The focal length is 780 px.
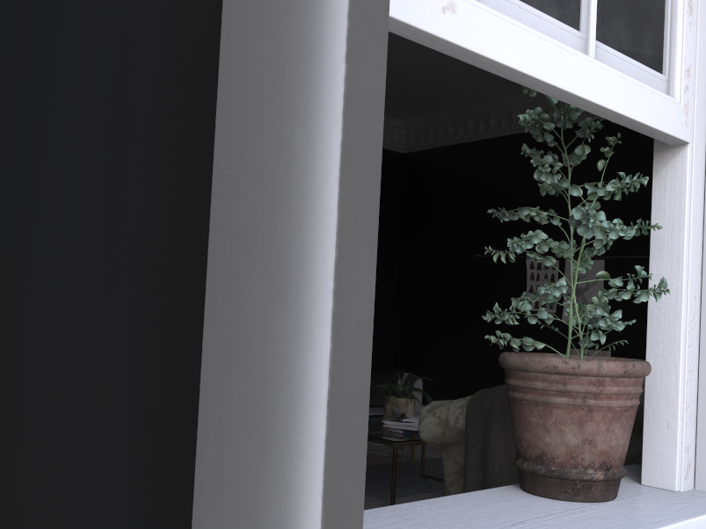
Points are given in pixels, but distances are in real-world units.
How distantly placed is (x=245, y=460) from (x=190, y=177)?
0.39 metres

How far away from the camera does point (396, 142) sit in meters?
9.99

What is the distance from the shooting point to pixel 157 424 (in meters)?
1.03

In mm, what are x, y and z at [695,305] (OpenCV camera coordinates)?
(921, 110, 2086)

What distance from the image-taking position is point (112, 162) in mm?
996

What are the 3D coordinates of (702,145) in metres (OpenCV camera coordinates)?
(0.95, -0.32, 2.13)

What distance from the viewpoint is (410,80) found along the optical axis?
8369 mm

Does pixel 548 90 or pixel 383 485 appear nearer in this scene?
pixel 548 90

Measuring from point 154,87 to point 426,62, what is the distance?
7046 millimetres

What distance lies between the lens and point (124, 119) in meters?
1.01

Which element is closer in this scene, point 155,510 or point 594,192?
point 155,510

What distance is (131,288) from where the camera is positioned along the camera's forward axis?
3.30 feet

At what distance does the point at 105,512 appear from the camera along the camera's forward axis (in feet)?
3.20

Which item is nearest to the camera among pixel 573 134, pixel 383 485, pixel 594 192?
pixel 594 192

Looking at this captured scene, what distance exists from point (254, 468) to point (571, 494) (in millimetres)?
1125

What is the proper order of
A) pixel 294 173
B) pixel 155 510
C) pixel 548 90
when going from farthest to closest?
pixel 548 90
pixel 155 510
pixel 294 173

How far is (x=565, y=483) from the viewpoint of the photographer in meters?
1.84

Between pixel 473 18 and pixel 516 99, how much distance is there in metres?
7.55

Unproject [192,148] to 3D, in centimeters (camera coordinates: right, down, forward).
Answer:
(-22, -16, 107)

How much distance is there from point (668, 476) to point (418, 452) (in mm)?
6053

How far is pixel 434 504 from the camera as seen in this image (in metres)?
1.74

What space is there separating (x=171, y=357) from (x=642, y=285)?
7162 millimetres

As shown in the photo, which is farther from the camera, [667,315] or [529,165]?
[529,165]
